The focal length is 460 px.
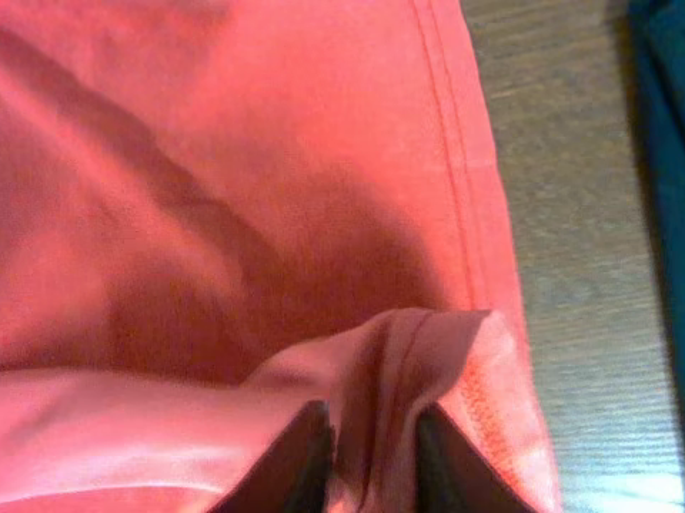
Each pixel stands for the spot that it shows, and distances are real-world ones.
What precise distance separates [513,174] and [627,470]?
0.117 metres

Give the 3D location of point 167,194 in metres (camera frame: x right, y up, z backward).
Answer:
(-0.072, 0.026, -0.197)

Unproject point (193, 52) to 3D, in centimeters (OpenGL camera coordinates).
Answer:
(-6.1, 8.5, -19.5)

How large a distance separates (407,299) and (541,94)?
0.094 meters

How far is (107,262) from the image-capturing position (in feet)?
0.659

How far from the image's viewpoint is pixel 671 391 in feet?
0.521

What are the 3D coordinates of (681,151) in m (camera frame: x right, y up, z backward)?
(0.118, 0.037, -0.153)

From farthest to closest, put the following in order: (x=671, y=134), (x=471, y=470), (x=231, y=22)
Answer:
(x=231, y=22), (x=671, y=134), (x=471, y=470)

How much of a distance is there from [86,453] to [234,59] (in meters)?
0.165

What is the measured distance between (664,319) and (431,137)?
0.109m

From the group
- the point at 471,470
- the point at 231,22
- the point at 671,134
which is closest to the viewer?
the point at 471,470

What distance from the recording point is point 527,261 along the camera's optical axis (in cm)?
17.2

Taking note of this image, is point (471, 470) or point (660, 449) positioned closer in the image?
point (471, 470)

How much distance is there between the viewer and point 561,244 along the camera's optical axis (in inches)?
6.65

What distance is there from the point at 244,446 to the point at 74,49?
0.596ft

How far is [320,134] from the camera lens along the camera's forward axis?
185mm

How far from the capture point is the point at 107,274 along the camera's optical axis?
0.659 feet

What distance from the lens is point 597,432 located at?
16.4cm

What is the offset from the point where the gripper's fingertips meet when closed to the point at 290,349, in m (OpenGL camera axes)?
(-0.025, -0.001, -0.082)

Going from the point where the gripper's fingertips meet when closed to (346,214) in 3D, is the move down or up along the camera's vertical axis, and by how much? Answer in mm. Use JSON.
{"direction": "up", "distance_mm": 51}

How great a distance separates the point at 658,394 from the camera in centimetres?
16.0

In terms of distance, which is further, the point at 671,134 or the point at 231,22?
the point at 231,22

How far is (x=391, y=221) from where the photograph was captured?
17.7 cm

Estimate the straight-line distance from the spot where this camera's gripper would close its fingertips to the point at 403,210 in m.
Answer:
0.099

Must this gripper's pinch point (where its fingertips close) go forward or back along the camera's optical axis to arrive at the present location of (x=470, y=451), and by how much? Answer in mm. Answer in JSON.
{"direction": "back", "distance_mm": 25}

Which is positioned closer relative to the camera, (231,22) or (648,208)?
(648,208)

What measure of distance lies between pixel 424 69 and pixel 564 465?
15.8 centimetres
